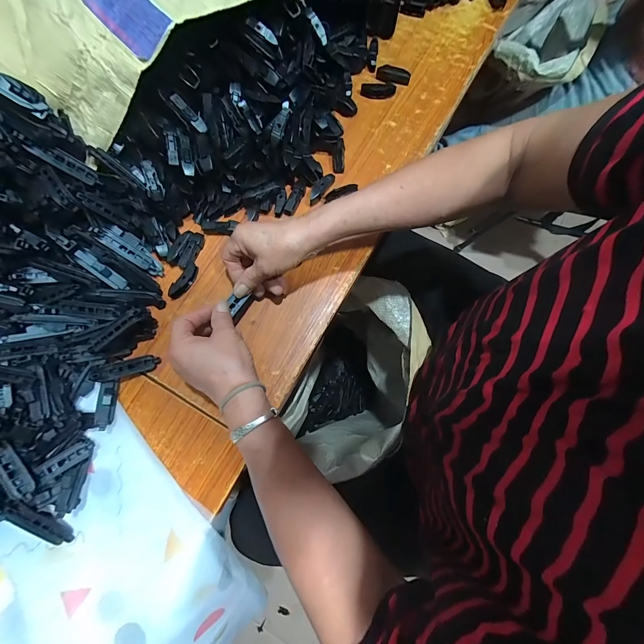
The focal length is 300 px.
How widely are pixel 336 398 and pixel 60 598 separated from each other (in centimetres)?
60.1

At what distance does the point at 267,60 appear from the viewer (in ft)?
1.27

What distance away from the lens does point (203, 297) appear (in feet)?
1.29

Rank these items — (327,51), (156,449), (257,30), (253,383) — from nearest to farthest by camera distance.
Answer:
(253,383) → (156,449) → (257,30) → (327,51)

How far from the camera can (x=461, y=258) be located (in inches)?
20.41

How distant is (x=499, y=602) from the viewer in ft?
0.61

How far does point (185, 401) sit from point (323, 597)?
0.24 meters

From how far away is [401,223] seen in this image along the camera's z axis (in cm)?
32.1

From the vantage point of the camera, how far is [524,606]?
0.586 feet

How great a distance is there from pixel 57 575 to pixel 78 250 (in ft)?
1.14

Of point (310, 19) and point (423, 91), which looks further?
point (423, 91)

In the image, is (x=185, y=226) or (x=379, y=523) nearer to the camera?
(x=379, y=523)

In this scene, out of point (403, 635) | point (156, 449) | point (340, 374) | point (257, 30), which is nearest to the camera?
point (403, 635)

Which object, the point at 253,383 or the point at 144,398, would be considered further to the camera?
the point at 144,398

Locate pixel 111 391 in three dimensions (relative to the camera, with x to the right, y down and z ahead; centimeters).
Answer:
(-24.6, 8.1, 34.5)

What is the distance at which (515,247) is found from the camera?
1019mm

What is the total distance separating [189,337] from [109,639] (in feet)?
1.00

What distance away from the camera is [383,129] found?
448 mm

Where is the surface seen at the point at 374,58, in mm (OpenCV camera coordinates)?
(84, -420, 470)

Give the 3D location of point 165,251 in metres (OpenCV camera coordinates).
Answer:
(-0.208, -0.094, 0.394)

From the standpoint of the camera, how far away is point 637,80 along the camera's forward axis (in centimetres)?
51.9

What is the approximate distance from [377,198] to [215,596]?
1.595 ft

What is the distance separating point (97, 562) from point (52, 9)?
58.6cm
